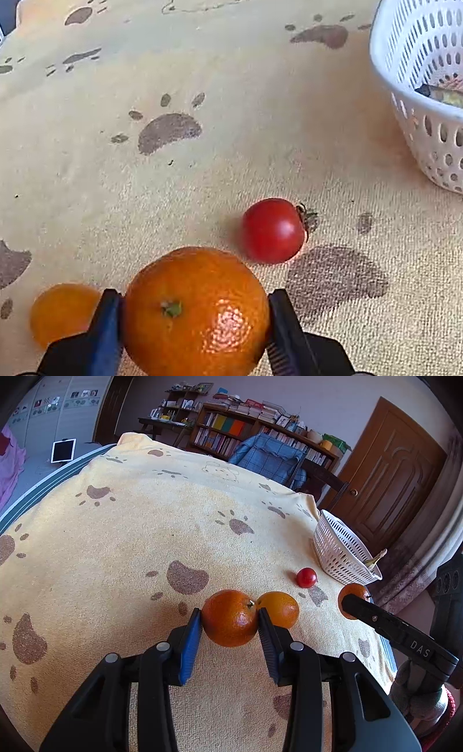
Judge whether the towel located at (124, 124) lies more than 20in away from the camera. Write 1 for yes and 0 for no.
0

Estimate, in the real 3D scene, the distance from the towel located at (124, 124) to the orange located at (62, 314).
about 6.9in

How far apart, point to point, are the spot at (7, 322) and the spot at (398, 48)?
about 10.0in

